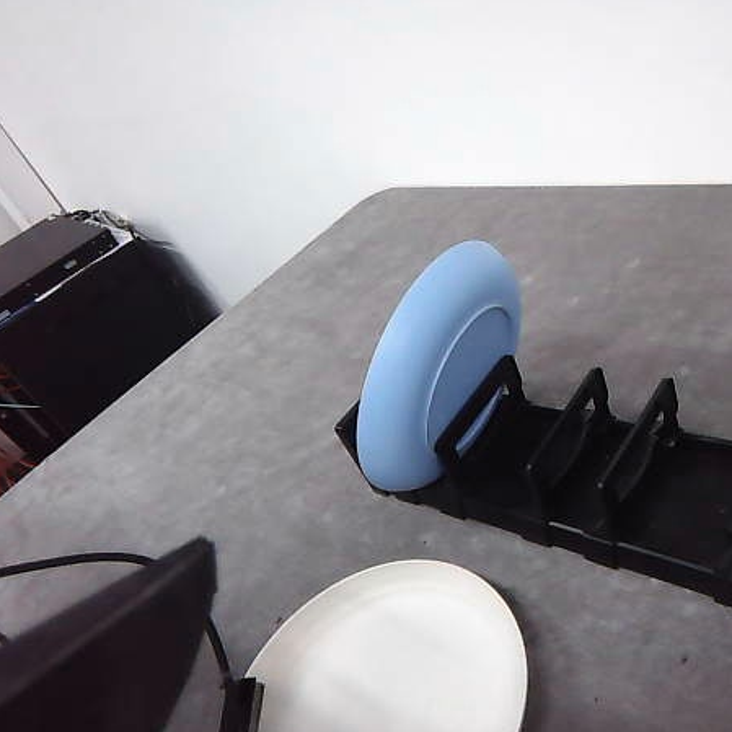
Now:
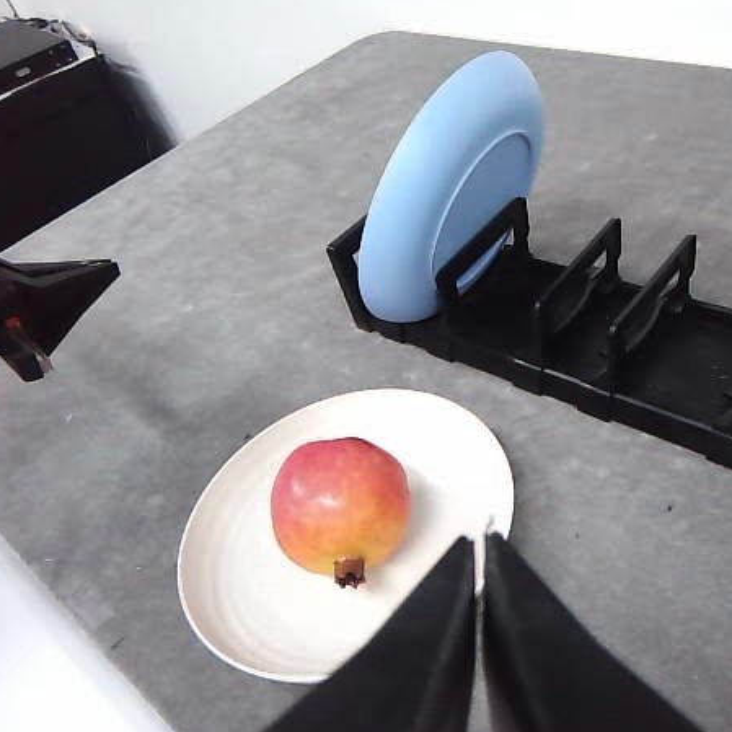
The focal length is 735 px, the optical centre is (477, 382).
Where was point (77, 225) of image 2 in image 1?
[119, 418]
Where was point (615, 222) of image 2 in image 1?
[596, 371]
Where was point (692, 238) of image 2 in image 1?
[668, 382]
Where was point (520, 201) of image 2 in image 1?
[508, 358]
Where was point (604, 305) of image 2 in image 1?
[601, 444]
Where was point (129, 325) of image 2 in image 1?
[169, 514]
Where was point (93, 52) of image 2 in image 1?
[131, 236]
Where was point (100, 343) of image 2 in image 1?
[144, 535]
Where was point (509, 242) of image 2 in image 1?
[505, 393]
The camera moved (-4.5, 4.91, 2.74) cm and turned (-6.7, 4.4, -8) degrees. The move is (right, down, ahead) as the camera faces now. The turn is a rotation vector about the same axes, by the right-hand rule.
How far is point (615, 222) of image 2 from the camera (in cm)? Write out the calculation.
Same point in image 1: (596, 371)
Lens distortion: small
Without the rotation = (596, 371) rotated by (6.7, -4.4, 8) degrees = (546, 298)
Parallax in y = 298 - 222 = 76 px
Pixels from centre = 298 - 382 = -84 px
Depth = (focal length * move down - pixels from centre * move ahead) / parallax = (735 * 4.91 - (-84) * 2.74) / 76 = (3608.85 - (-230.16)) / 76 = 3839.01 / 76 = 50.5 cm
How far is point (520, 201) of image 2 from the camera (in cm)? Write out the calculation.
Same point in image 1: (508, 358)
Lens distortion: small
Without the rotation = (508, 358) rotated by (6.7, -4.4, 8) degrees = (461, 272)
Parallax in y = 272 - 201 = 71 px
Pixels from centre = 272 - 382 = -110 px
Depth = (focal length * move down - pixels from centre * move ahead) / parallax = (735 * 4.91 - (-110) * 2.74) / 71 = (3608.85 - (-301.4)) / 71 = 3910.25 / 71 = 55.1 cm
